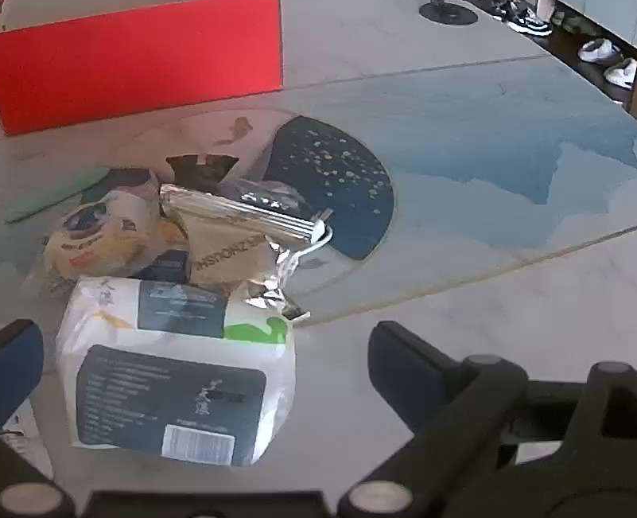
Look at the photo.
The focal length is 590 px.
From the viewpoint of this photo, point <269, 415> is 27 centimeters away.
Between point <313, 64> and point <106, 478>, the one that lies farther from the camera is point <313, 64>.
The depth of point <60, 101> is 49 centimeters.
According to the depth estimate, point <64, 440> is 29 centimeters from the camera.
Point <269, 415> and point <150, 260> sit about 13 centimeters from each other.
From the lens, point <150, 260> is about 34 centimeters away.
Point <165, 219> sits 35 centimeters from the camera.
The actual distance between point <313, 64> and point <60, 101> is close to 27 centimeters.
